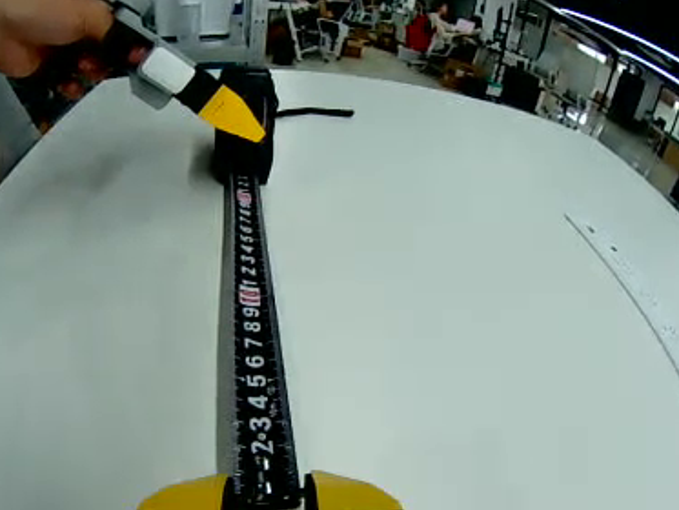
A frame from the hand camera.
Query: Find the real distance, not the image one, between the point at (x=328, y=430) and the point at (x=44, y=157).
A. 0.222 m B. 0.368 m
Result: B.
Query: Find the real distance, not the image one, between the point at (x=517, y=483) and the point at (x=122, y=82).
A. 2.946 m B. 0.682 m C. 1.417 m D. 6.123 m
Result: B.
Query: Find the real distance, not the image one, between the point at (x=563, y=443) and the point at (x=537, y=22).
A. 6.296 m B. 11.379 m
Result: A.
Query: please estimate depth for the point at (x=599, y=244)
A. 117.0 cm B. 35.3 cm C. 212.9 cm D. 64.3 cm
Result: B.
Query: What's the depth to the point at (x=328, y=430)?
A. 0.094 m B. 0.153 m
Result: B.
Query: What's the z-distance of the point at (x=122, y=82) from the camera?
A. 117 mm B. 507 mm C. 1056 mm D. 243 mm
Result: B.
